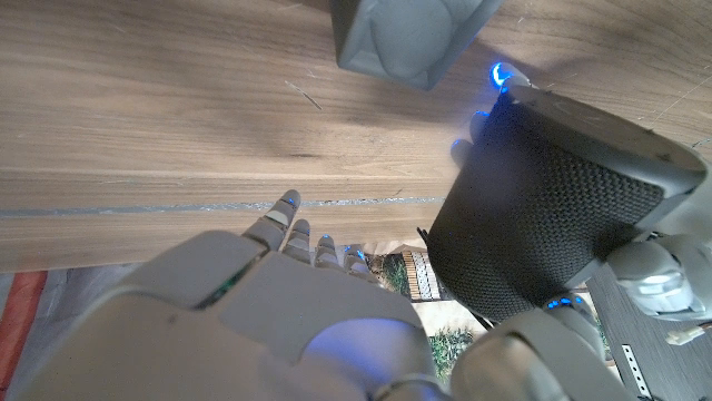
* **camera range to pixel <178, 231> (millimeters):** 374
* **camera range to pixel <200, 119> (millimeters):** 194
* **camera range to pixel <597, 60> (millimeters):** 204
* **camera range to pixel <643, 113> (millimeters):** 288
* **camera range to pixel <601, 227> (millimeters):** 97
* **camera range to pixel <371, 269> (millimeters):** 617
